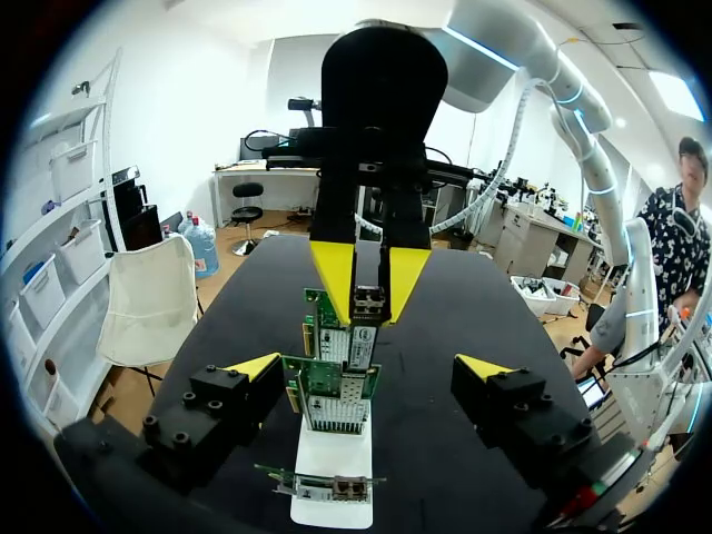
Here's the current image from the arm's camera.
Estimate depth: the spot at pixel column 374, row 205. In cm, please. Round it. 239
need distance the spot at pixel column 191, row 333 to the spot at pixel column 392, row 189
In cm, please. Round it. 38
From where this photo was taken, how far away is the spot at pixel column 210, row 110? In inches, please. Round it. 67
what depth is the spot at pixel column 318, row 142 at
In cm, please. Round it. 14
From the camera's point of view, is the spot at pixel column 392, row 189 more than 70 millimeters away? yep
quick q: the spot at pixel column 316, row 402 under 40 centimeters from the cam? yep
